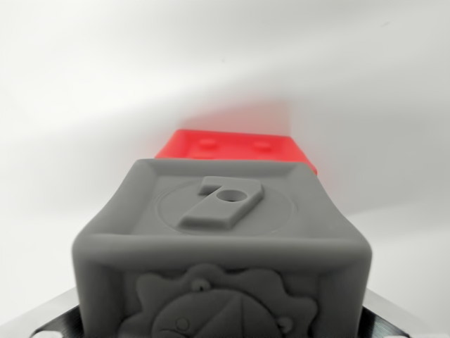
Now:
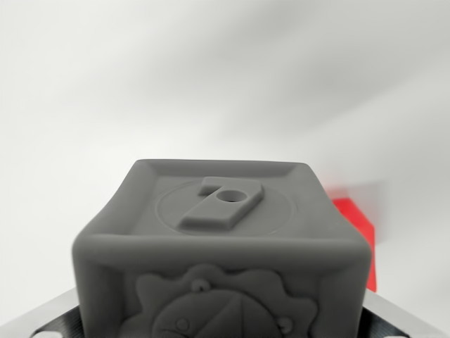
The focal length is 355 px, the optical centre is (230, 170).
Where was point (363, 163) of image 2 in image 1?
[326, 76]
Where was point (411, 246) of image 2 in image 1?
[375, 244]
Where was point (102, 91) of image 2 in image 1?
out of view
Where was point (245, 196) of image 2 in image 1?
moved
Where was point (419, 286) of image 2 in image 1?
hidden
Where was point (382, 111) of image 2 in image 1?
out of view
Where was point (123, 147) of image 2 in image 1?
out of view
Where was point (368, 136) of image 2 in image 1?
[343, 24]
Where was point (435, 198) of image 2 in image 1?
[433, 168]
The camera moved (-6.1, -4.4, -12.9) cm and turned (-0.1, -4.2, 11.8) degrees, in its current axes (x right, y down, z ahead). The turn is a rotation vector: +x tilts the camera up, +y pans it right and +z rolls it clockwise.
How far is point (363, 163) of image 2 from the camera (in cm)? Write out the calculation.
Same point in image 1: (326, 76)
Lens distortion: small
With the camera's turn undone = (326, 76) rotated by (0.1, 4.2, -11.8) degrees = (332, 53)
Disparity in y = 53 − 163 = -110 px
Pixels from centre = 53 − 170 = -117 px
Depth = (focal length × move down − pixels from centre × move ahead) / disparity = (355 × (-4.4) − (-117) × (-12.9)) / (-110) = (-1562 − 1509.3) / (-110) = -3071.3 / (-110) = 27.9 cm
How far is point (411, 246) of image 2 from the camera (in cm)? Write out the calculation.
Same point in image 1: (375, 244)
Lens distortion: small
With the camera's turn undone = (375, 244) rotated by (0.1, 4.2, -11.8) degrees = (419, 211)
Disparity in y = 211 − 246 = -35 px
Pixels from centre = 211 − 170 = 41 px
Depth = (focal length × move down − pixels from centre × move ahead) / disparity = (355 × (-4.4) − 41 × (-12.9)) / (-35) = (-1562 − (-528.9)) / (-35) = -1033.1 / (-35) = 29.5 cm
